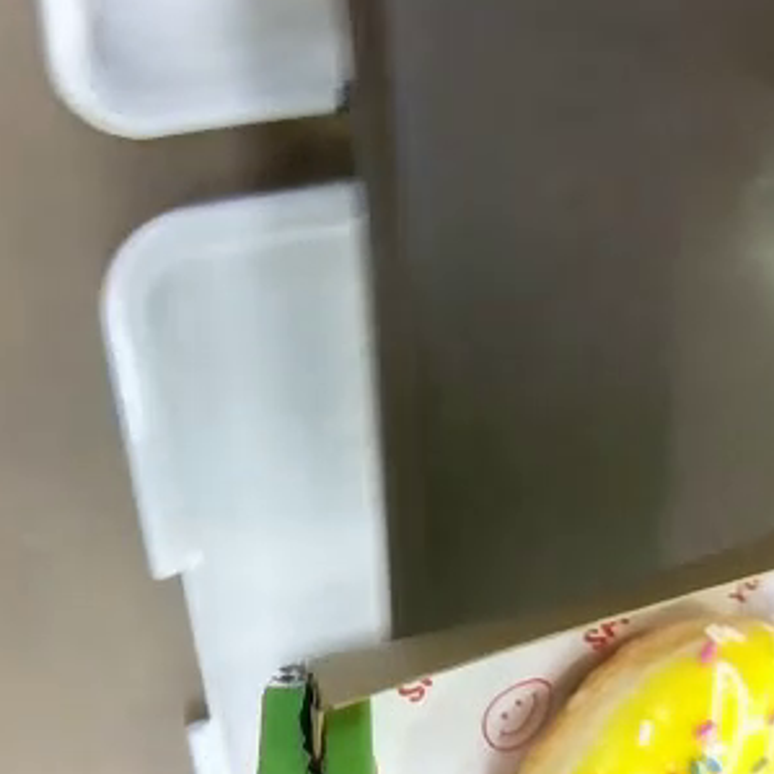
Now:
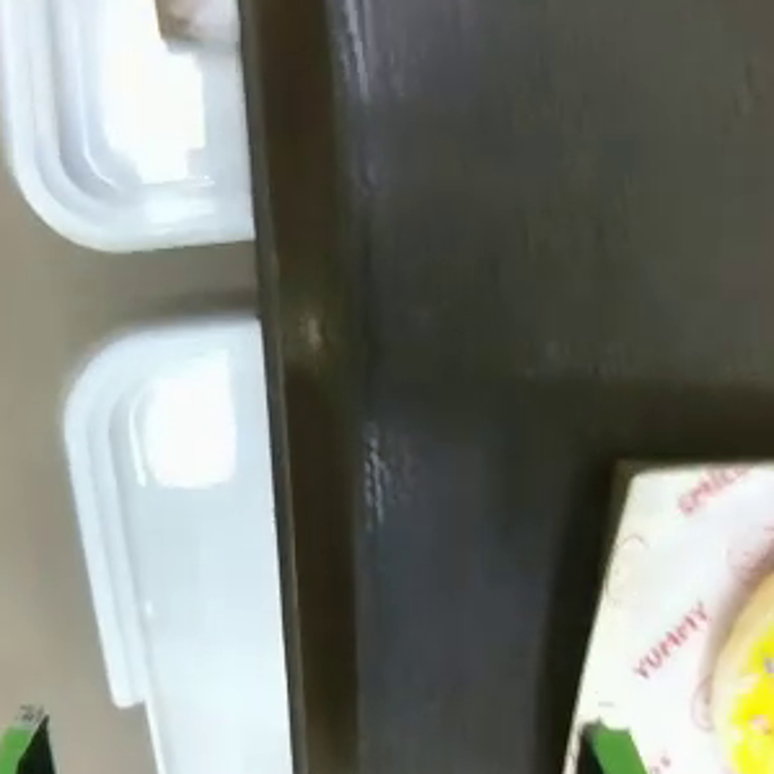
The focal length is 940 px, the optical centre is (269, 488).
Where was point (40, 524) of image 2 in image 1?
[74, 412]
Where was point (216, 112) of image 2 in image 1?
[230, 17]
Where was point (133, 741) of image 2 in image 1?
[169, 622]
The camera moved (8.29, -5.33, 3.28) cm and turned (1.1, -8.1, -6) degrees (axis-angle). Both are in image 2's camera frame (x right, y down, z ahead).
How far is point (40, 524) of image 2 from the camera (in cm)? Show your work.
Same point in image 1: (74, 412)
Lens distortion: small
Corrected for the turn = (74, 412) rotated by (-1.1, 8.1, 6) degrees = (217, 419)
Parallax in x = 217 − 40 = 177 px
Pixels from centre = 217 − 269 = -52 px
Depth = (focal length × move right − pixels from centre × move ahead) / parallax = (940 × 8.29 − (-52) × 3.28) / 177 = (7792.6 − (-170.56)) / 177 = 7963.16 / 177 = 45.0 cm
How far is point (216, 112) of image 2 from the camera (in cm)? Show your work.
Same point in image 1: (230, 17)
Lens distortion: too large to triangulate
Estimated depth ≈ 36.8 cm
